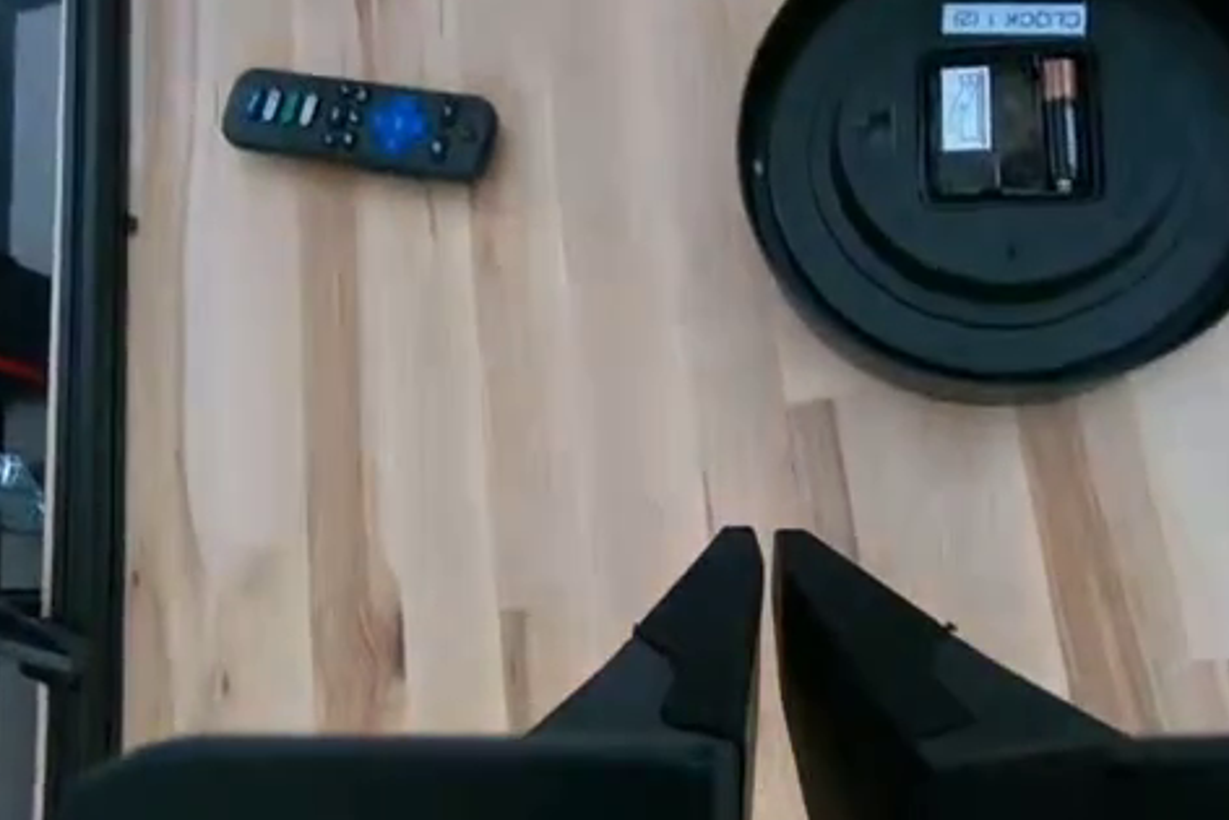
Jaw opening for the black remote at (394, 131)?
Options: 19.9 centimetres | 9.1 centimetres | 4.2 centimetres
4.2 centimetres
please estimate depth for the black remote at (394, 131)
Options: 73.8 centimetres | 39.8 centimetres | 21.4 centimetres | 11.5 centimetres
39.8 centimetres
Compute the depth of the Duracell battery at (1061, 76) in camera coordinates.
Options: 21.8 centimetres | 15.1 centimetres | 31.6 centimetres
31.6 centimetres
Find the distance between the black remote at (394, 131) and the Duracell battery at (1061, 76).
Options: 42.0 centimetres | 29.2 centimetres | 20.3 centimetres | 60.4 centimetres
29.2 centimetres
